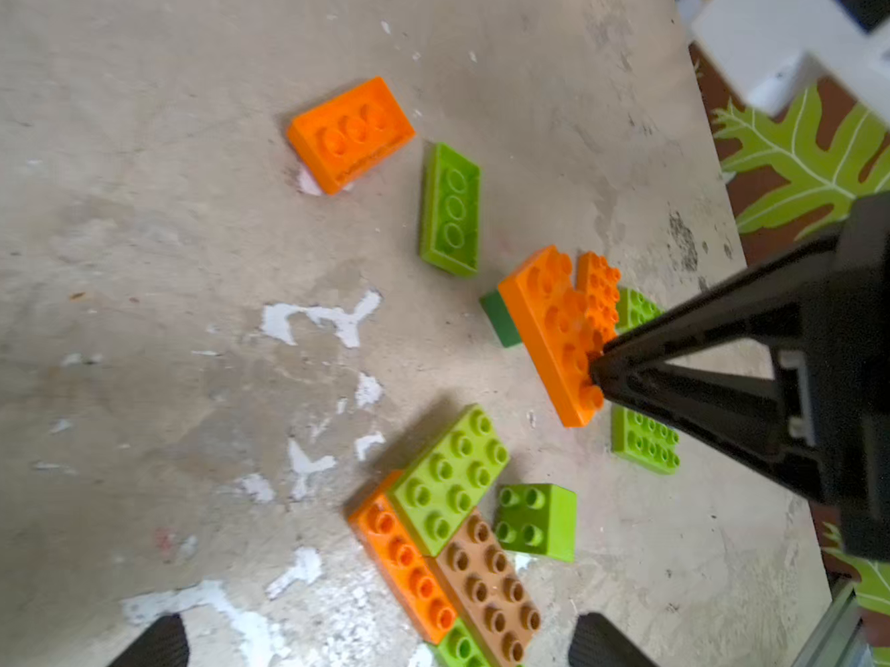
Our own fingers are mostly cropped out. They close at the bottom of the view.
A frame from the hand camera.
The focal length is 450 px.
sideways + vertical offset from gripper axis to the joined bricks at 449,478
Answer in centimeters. 2.8 right, then 3.3 down
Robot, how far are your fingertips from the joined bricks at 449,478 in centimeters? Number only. 10.3
